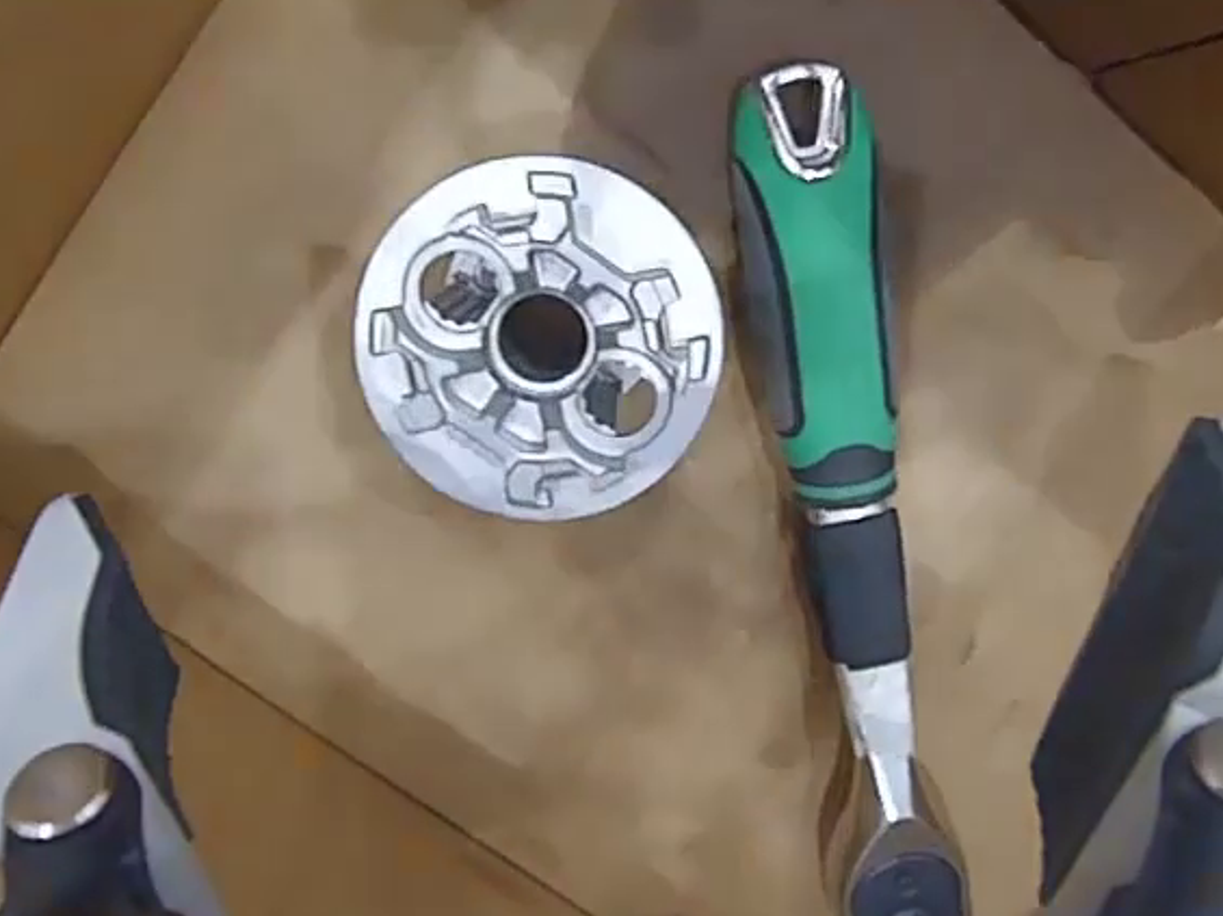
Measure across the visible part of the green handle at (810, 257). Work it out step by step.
Actual size: about 8.6 cm
Endpoints: (797, 66), (829, 506)
Apparent size = sqrt((829 - 797)^2 + (506 - 66)^2) = 441 px
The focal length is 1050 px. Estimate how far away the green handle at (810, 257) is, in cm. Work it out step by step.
Distance from the camera = focal length * actual size / apparent size = 1050 * 8.6 / 441 = 20.5 cm
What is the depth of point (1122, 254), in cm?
22.3
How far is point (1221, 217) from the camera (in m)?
0.22
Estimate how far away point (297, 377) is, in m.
0.22
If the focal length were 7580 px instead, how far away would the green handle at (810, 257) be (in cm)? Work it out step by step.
Distance from the camera = focal length * actual size / apparent size = 7580 * 8.6 / 441 = 147.8 cm
